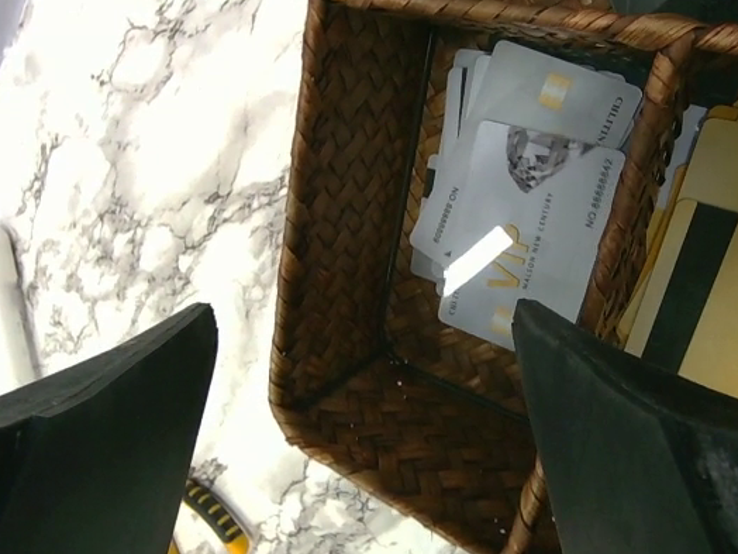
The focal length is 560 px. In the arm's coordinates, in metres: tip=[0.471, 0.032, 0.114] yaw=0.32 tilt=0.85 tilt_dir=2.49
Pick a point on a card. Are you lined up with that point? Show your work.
Card: at (540, 188)
Spot straight below the gripper: (489, 252)
Gap right in the picture ≈ 0.021 m
Gap up in the picture ≈ 0.027 m
Picture right, in the arm's axes = (cos(yaw), sin(yaw)) = (cos(0.32), sin(0.32)) = (0.949, 0.315)
Picture up, in the arm's axes = (-sin(yaw), cos(yaw)) = (-0.315, 0.949)
Move = gap right × picture right + gap up × picture up = 0.021 × (0.949, 0.315) + 0.027 × (-0.315, 0.949) = (0.011, 0.032) m
Target = tip + move = (0.471, 0.032) + (0.011, 0.032) = (0.482, 0.064) m
Distance to move = √(0.011² + 0.032²) = 0.034 m
Lined up (within 0.02 m)? 0.034 ≥ 0.02, so no
